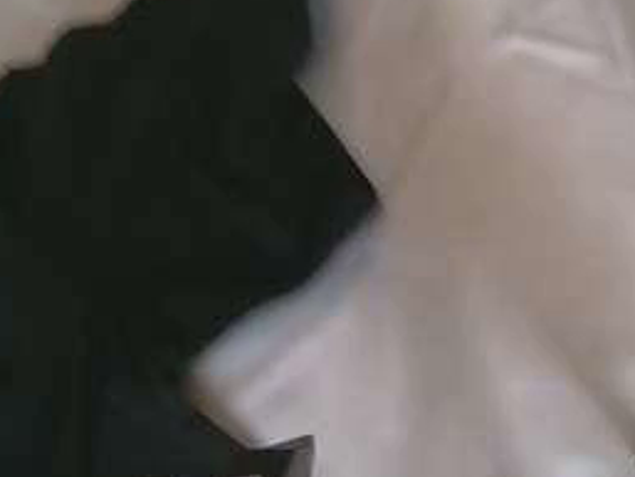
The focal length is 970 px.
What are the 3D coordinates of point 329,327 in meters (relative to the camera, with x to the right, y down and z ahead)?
(0.004, 0.027, 0.299)

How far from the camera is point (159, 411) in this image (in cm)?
30.8

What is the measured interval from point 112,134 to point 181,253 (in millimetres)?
75

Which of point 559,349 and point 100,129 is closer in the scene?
point 559,349

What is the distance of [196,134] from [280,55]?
0.138 feet

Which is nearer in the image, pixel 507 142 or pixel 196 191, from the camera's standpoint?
pixel 507 142

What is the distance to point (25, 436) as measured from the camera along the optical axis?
0.342m

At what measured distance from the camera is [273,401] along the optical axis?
0.301 m

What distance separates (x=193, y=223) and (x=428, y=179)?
0.305 ft

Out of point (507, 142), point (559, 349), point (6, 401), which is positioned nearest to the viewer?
point (559, 349)

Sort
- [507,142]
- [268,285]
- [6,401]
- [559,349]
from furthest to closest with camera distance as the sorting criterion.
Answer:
[6,401] > [268,285] > [507,142] > [559,349]

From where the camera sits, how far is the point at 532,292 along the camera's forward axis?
0.832 feet

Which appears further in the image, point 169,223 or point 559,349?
point 169,223

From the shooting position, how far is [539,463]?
23.7cm

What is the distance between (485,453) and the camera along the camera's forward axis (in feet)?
0.817

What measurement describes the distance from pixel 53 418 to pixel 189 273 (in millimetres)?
67

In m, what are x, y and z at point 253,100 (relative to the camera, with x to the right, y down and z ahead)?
(-0.022, -0.049, 0.345)

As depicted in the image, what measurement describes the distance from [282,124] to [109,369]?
10.0cm

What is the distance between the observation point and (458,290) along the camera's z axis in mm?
270

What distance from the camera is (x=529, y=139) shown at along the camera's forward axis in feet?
0.888

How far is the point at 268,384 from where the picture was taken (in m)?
0.304

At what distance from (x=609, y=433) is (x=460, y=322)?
0.179 ft

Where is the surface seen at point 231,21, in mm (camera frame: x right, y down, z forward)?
(-31, -81, 365)
